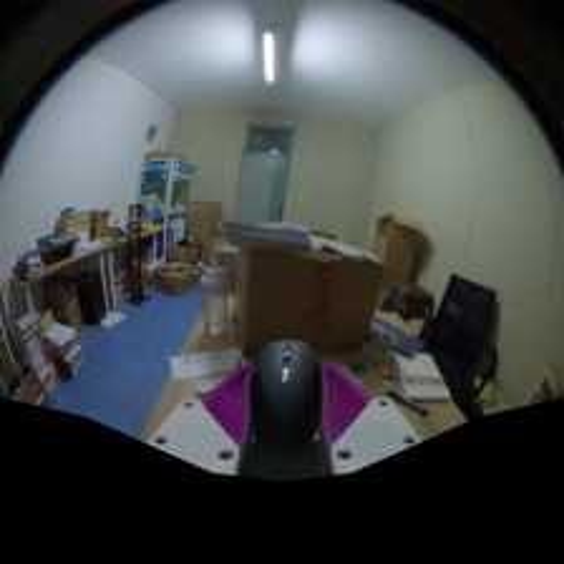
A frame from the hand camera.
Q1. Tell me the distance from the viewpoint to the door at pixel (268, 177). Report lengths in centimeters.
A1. 352.6 cm.

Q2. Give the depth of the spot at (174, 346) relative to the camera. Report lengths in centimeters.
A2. 165.6 cm.

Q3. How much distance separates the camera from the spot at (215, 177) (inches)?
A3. 138.6 in.

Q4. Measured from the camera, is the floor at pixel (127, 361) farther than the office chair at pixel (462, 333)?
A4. Yes.

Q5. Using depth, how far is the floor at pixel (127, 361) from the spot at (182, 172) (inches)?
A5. 120.2 in.

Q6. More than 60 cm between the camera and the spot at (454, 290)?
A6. Yes.

